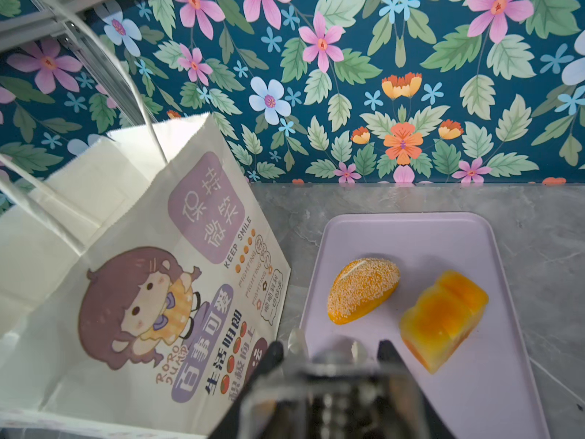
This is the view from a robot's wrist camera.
Question: Find the depth of the point at x=131, y=292. Give it in inches. Leave out the unit.
Answer: 6.8

Question: distance from camera to the point at x=303, y=292? Give it in inches. Leave out the unit.
Answer: 15.6

Question: How much larger is the depth of the point at x=165, y=142 than that of the point at x=156, y=210? Give it in inches. Leave out the unit.
Answer: 2.9

Question: What's the distance from my viewpoint to the point at x=528, y=162? Give it in inches. Leave out the unit.
Answer: 14.2

